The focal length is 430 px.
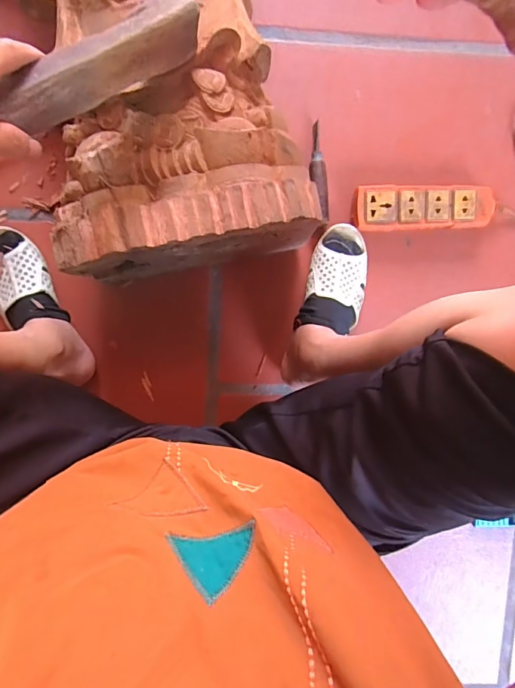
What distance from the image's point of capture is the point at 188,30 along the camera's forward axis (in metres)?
0.40

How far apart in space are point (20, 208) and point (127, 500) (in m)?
0.51

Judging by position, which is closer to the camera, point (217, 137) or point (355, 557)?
point (355, 557)

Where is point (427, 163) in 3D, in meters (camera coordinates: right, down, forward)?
(0.259, -0.274, 0.655)

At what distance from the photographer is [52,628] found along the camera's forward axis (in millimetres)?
202

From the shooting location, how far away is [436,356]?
287mm

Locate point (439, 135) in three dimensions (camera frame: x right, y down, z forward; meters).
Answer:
(0.273, -0.311, 0.645)

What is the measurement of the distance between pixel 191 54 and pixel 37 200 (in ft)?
1.11

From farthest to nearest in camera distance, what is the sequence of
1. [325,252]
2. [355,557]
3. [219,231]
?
[325,252], [219,231], [355,557]

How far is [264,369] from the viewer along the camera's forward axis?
670mm

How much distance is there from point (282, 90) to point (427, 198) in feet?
0.87

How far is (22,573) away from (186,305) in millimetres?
468

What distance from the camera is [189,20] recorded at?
390mm

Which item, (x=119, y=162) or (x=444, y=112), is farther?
(x=444, y=112)

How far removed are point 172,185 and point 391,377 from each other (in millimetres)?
282

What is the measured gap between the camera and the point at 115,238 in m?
0.42

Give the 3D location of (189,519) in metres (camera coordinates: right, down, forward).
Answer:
(-0.048, 0.125, 0.306)

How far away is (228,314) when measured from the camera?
65.9cm

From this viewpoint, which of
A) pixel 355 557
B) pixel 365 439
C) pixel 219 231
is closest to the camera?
pixel 355 557

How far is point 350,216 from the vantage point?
2.097 ft

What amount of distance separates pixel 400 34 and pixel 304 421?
0.59 meters

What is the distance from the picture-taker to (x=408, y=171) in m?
0.66

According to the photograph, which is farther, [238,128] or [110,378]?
[110,378]
